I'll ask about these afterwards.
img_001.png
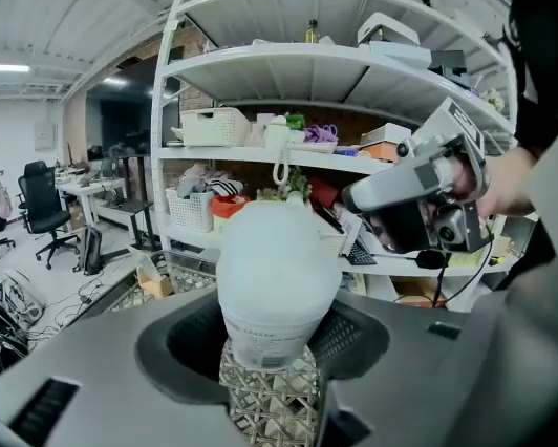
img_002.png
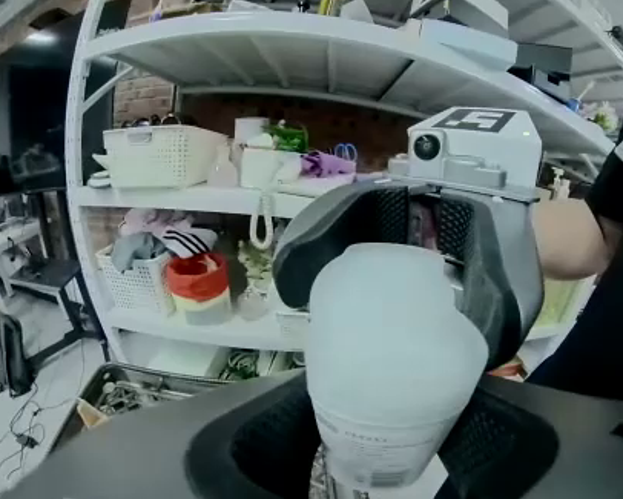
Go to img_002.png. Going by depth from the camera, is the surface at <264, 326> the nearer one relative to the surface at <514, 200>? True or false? False
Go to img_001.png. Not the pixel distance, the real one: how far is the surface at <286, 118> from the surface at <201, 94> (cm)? 102.3 cm
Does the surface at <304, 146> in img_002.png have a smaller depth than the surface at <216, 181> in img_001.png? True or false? True
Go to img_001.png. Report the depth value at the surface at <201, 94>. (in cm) 102.3 cm
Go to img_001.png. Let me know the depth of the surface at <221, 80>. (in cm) 62.6 cm
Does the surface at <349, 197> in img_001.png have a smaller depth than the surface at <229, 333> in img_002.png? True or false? True
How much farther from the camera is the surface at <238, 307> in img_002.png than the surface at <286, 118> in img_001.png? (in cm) 18.5 cm
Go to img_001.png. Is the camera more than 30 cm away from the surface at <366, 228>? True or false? True
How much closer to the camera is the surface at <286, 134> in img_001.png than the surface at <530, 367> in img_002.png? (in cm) 23.5 cm
